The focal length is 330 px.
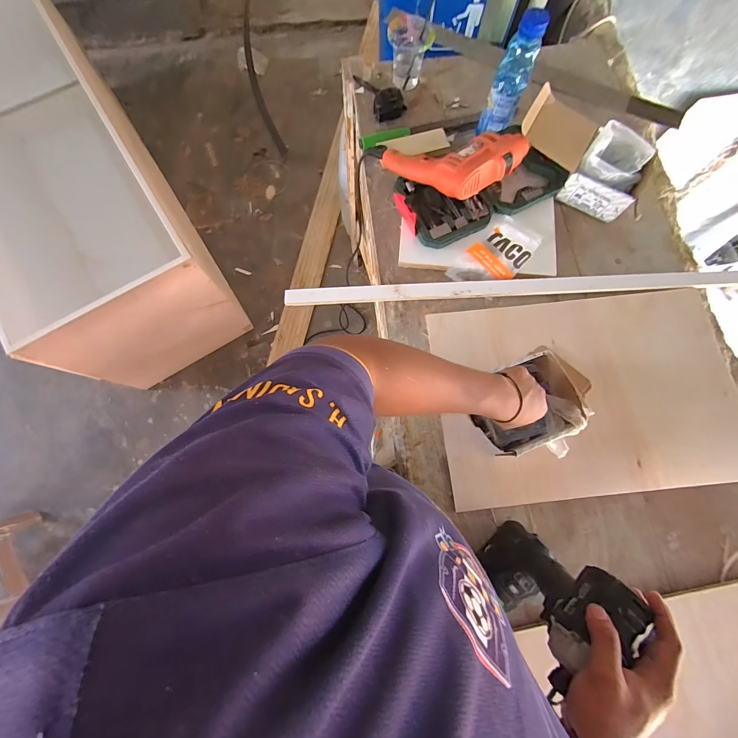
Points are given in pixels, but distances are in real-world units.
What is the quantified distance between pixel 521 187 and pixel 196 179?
5.390 feet

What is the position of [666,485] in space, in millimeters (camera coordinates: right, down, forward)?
(505, 198, 558)

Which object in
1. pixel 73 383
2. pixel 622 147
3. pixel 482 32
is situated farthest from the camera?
pixel 73 383

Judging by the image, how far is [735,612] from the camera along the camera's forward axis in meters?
0.518

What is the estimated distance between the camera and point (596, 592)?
33.4 centimetres

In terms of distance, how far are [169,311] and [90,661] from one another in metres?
1.198

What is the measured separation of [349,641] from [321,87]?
104.22 inches

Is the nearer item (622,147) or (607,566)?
(607,566)

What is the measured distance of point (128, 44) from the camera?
5.935ft

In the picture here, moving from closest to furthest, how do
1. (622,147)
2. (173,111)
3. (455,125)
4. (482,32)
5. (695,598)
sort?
(695,598) → (622,147) → (455,125) → (482,32) → (173,111)

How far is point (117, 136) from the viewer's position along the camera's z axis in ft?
3.470

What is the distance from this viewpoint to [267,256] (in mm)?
1569

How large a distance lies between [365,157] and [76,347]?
1010 millimetres

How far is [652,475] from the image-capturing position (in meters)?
0.560

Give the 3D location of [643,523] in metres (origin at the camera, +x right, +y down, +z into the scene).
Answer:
(0.469, 0.263, 0.561)

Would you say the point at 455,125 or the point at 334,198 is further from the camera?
the point at 334,198

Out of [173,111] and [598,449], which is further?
[173,111]

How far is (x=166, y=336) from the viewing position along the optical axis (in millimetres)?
1200

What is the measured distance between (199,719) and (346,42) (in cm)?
266.9

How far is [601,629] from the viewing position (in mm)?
306

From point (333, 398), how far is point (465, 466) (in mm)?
424

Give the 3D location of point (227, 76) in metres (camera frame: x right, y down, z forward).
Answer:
(-0.781, -1.610, 1.814)

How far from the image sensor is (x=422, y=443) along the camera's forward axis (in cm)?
57.6
